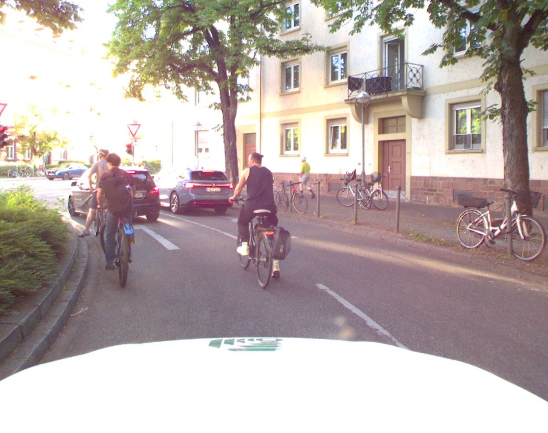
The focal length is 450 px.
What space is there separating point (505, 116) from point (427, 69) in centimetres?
723

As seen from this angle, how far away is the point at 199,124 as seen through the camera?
23109 mm

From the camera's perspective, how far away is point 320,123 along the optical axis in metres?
20.6

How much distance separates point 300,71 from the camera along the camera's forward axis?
21.2m

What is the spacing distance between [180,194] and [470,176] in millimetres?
9157

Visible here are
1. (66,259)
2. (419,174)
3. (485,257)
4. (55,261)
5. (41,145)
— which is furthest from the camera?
(41,145)

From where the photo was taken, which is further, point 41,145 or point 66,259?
point 41,145

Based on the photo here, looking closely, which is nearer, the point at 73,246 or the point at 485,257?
the point at 73,246

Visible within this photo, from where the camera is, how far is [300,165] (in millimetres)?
21839

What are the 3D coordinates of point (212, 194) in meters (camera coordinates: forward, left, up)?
(14.15, 1.97, 0.71)

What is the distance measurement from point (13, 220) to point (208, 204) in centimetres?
819

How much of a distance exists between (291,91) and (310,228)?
1244 cm

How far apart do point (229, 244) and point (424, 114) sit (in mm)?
10340

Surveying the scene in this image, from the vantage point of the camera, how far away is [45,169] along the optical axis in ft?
163

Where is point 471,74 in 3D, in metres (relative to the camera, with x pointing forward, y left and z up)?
(14.42, -6.17, 4.45)

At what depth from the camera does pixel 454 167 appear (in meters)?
15.3

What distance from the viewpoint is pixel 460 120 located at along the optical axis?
15373 mm

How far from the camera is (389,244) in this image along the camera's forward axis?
9.33m

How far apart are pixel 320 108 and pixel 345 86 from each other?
1.67 meters

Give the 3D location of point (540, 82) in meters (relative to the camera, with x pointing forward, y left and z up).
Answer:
(12.52, -7.16, 3.61)

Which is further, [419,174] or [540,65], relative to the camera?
[419,174]

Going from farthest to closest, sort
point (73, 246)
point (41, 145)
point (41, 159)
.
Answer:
point (41, 159) → point (41, 145) → point (73, 246)

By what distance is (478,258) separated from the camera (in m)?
7.77
